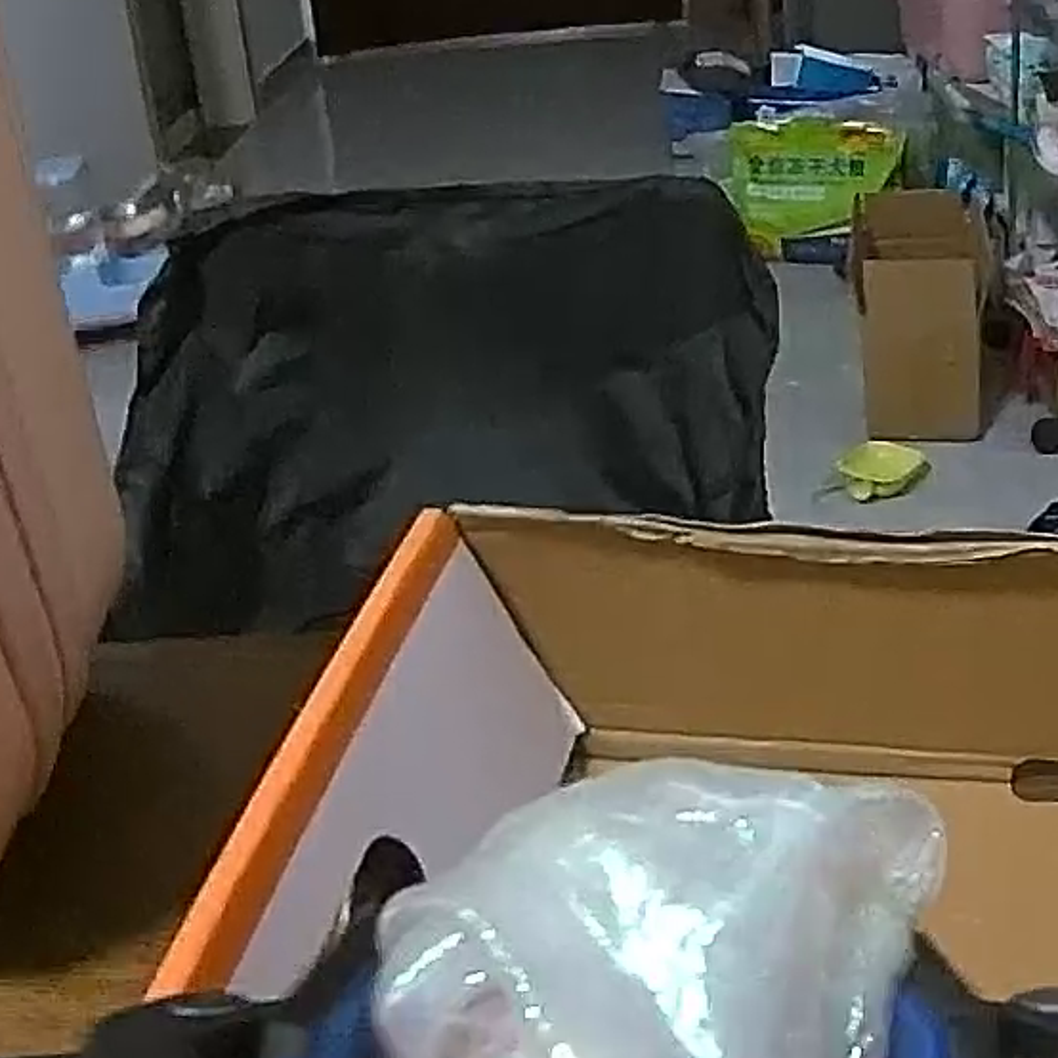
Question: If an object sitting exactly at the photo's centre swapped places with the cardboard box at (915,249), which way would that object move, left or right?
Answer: Right

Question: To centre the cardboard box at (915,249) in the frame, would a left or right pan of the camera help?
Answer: Right

